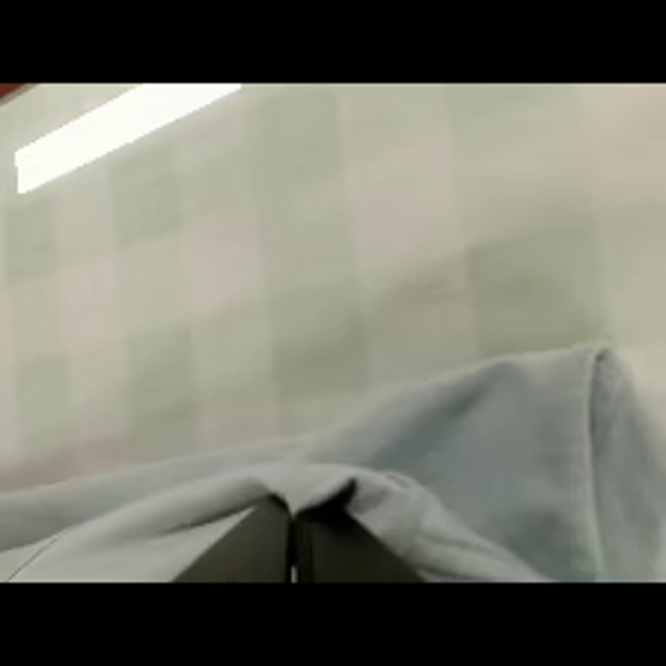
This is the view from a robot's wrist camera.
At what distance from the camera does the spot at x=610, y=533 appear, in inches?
7.2
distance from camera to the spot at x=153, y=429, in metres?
0.281
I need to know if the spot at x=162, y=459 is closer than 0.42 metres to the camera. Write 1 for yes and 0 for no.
1
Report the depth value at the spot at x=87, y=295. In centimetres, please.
30.4
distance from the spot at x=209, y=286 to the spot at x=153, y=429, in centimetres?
6.4
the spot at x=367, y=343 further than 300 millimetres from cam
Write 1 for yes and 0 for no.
0
